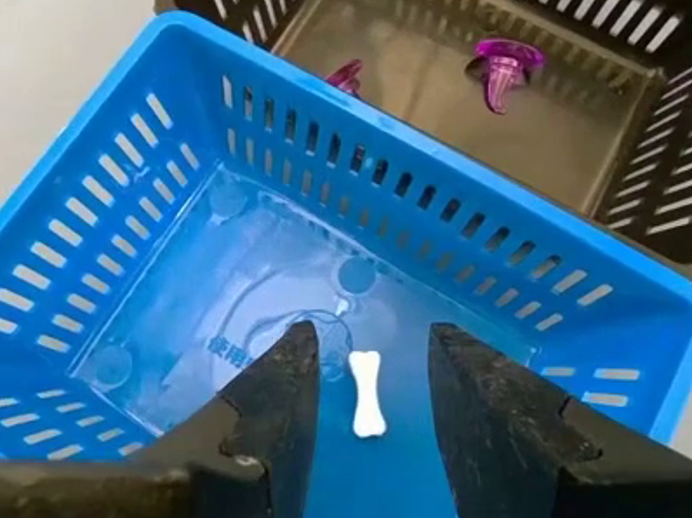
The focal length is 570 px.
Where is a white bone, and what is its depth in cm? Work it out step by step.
Position in the image: (364, 395)
Edges: (364, 352), (370, 437)
Span in the image = √((370 − 364)² + (437 − 352)²) = 85 px
Physical span ≈ 2.5 cm
Depth = focal length × physical span / span in the image = 570 × 2.5 / 85 = 16.8 cm
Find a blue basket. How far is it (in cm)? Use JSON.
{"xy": [91, 265], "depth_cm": 16.0}
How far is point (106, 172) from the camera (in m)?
0.148
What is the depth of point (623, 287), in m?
0.130
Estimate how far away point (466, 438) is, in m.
0.083
